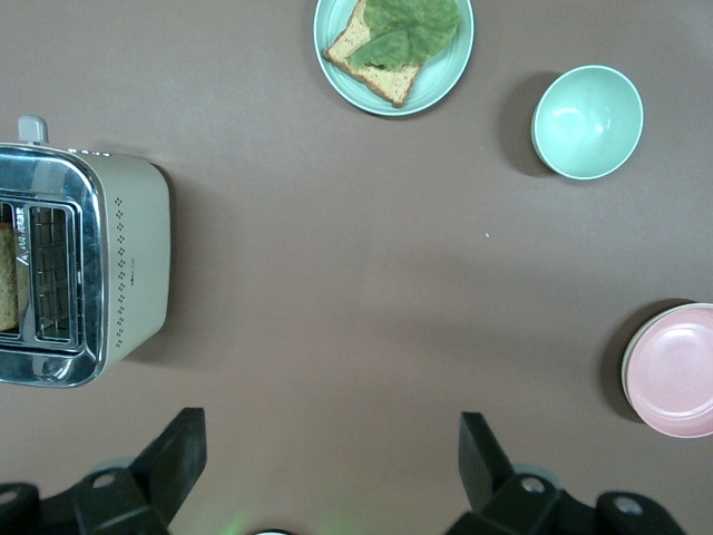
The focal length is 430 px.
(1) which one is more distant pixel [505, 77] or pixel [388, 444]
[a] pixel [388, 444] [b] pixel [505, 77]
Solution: a
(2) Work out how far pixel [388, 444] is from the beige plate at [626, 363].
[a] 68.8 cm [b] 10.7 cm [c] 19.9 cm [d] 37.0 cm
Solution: d
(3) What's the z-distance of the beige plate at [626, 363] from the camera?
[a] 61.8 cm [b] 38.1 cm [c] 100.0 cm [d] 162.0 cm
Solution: a
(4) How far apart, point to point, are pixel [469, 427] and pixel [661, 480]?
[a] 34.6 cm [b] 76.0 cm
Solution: b
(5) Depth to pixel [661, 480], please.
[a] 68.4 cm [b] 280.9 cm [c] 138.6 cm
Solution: a
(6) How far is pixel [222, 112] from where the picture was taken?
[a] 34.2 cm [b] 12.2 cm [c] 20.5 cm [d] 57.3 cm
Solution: d
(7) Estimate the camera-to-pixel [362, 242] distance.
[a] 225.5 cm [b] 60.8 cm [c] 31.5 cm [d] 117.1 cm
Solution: b
